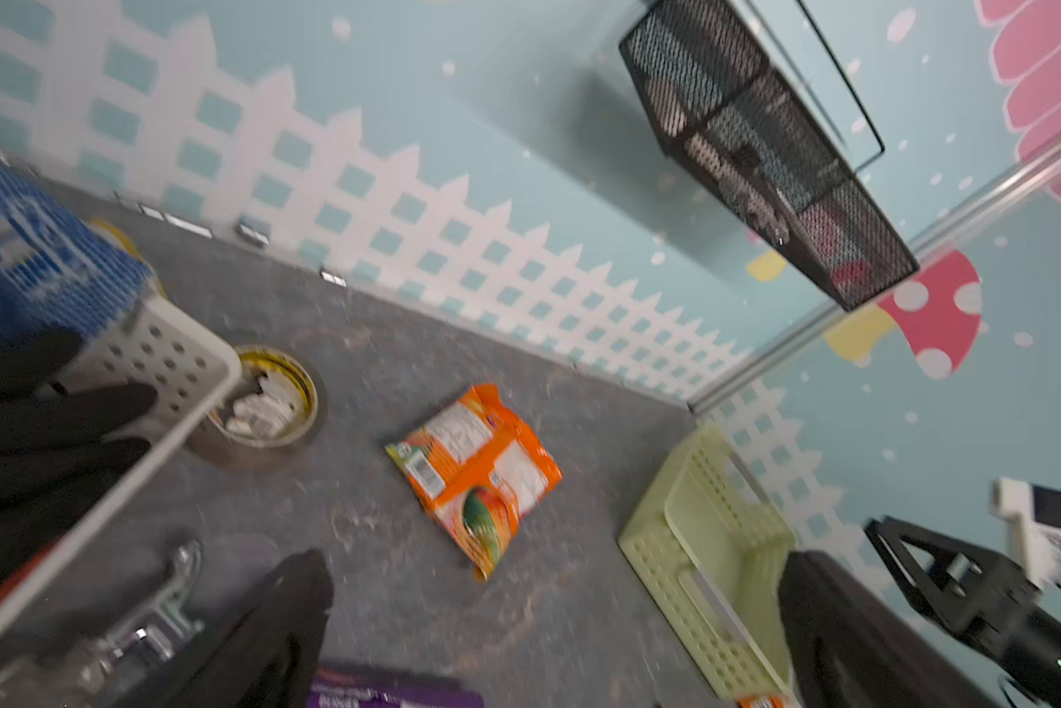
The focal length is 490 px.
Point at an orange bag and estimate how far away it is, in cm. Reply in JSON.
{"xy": [479, 469], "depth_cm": 45.5}
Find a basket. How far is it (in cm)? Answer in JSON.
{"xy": [677, 553], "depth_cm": 52.7}
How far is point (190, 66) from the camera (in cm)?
38.7
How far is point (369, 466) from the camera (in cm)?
41.9
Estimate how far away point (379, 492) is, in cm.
40.9
